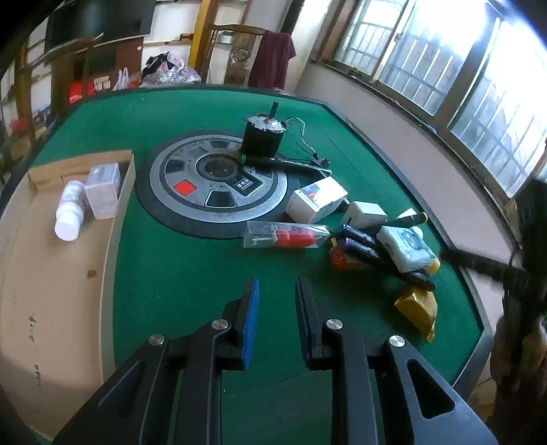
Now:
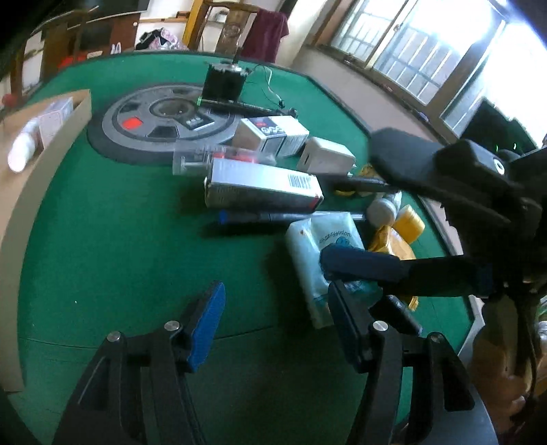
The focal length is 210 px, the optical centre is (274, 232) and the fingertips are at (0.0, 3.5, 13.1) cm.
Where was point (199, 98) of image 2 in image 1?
[242, 156]
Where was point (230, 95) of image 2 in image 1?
[271, 152]
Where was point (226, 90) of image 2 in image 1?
[267, 148]
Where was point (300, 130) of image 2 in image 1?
[341, 192]
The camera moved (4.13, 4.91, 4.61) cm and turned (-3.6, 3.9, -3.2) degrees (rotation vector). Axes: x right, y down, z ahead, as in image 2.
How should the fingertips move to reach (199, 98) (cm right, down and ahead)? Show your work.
Same point in image 1: (242, 156)
Lens distortion: too large to triangulate
Depth by eye ≈ 21.9 cm
Right of the camera ≈ -9.7 cm
Down from the camera ≈ -17.3 cm
From the fingertips = (right, down, depth) - fingertips = (-9.7, -17.3, 21.9) - (0.0, 3.5, 13.1) = (-9.7, -20.8, 8.8) cm
Between the fingers? no
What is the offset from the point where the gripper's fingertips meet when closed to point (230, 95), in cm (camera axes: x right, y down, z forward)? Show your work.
Same point in image 1: (271, 152)
Lens distortion: too large to triangulate
Depth by eye ≈ 23.8 cm
Right of the camera ≈ -6.0 cm
Down from the camera ≈ -18.6 cm
From the fingertips = (right, down, depth) - fingertips = (-6.0, -18.6, 23.8) - (0.0, 3.5, 13.1) = (-6.0, -22.1, 10.7) cm
Between the fingers? no
